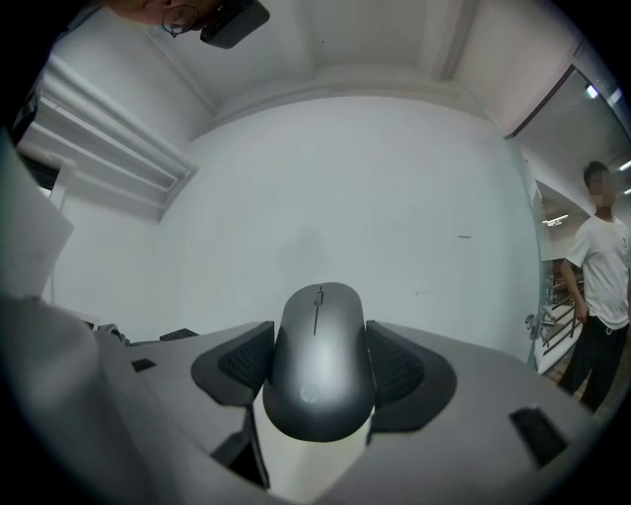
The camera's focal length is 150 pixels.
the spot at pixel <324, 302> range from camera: 3.8 inches.
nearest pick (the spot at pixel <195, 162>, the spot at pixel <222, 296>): The spot at pixel <222, 296>.
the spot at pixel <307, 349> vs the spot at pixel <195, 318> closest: The spot at pixel <307, 349>.
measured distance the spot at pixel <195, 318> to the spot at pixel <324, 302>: 46.4 inches.
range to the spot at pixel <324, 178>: 29.6 inches.
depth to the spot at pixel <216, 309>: 30.8 inches.
